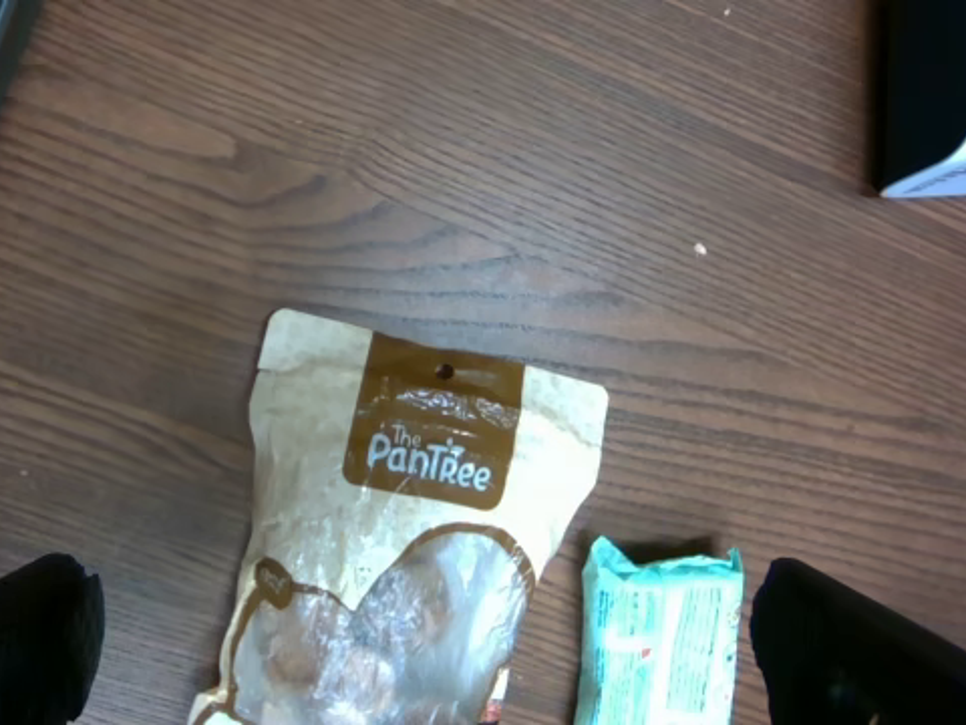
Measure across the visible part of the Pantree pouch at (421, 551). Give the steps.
True size ≈ 12.6 cm
Opposite edges: (255, 520), (537, 574)
Size in the image = √((537 - 255)² + (574 - 520)²) = 287 px
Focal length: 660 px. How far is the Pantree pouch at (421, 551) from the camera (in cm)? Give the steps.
Distance from the camera = focal length × true size / size in the image = 660 × 12.6 / 287 = 29.0 cm
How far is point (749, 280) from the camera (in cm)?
31.5
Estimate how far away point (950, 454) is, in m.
0.34
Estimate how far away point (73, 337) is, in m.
0.28
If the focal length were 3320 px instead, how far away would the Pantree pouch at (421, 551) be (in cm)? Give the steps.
Distance from the camera = focal length × true size / size in the image = 3320 × 12.6 / 287 = 145.8 cm
